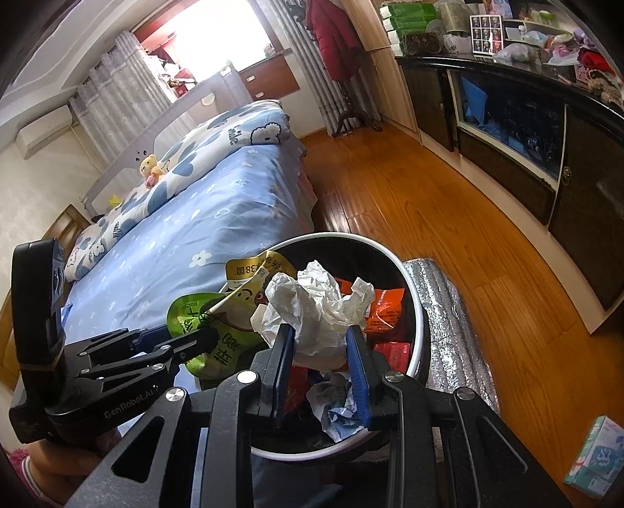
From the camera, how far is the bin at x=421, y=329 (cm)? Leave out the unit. 13.2
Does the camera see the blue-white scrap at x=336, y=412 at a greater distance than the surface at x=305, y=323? Yep.
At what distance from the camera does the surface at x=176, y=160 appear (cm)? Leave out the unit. 113.9
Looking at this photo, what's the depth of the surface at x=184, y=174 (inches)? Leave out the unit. 36.5
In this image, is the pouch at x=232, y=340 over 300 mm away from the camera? Nope.
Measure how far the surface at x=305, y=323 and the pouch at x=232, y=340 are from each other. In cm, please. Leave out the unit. 8.5
